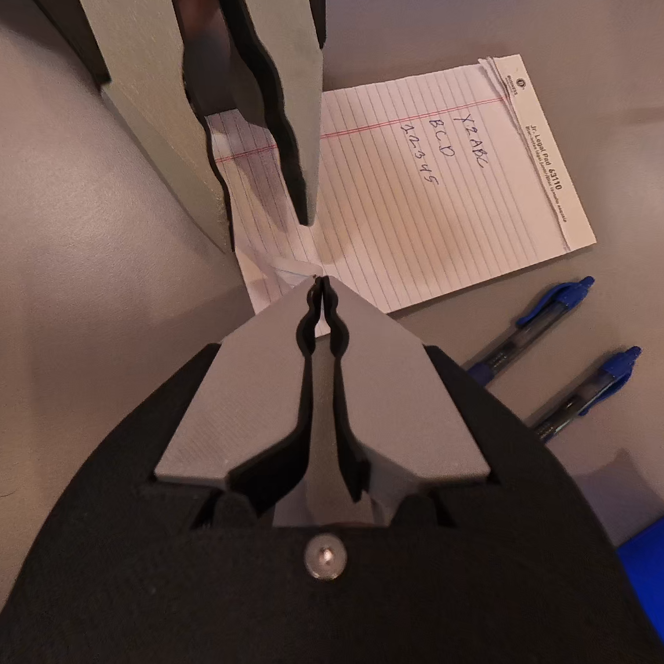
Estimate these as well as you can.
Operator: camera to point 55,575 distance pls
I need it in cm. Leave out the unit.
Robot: 5.2
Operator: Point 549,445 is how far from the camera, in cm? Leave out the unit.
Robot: 20.1
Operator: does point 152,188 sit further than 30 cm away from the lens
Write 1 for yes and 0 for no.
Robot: 0
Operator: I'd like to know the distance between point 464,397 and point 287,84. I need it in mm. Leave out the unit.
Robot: 121
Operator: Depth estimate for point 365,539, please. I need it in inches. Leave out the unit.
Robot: 2.1
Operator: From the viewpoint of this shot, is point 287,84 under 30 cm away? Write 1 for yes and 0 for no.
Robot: 1
